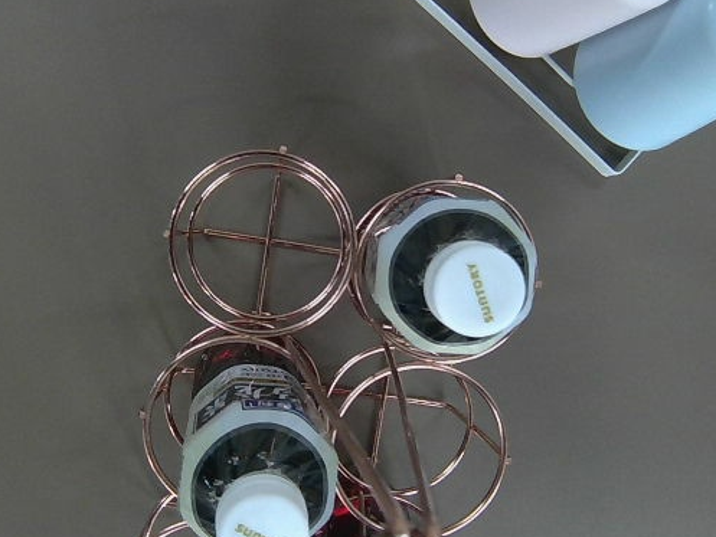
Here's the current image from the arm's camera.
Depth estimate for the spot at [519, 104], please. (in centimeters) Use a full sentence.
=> Looking through the camera, the spot at [519, 104] is about 43.7 centimeters away.
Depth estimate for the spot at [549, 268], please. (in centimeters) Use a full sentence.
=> Looking through the camera, the spot at [549, 268] is about 44.3 centimeters away.
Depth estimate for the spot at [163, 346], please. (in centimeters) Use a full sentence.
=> Looking through the camera, the spot at [163, 346] is about 41.7 centimeters away.
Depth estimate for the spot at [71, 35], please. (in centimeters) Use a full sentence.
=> Looking through the camera, the spot at [71, 35] is about 40.4 centimeters away.
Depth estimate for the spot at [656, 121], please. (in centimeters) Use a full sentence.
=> Looking through the camera, the spot at [656, 121] is about 33.0 centimeters away.
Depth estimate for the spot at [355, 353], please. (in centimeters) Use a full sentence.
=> Looking through the camera, the spot at [355, 353] is about 43.1 centimeters away.
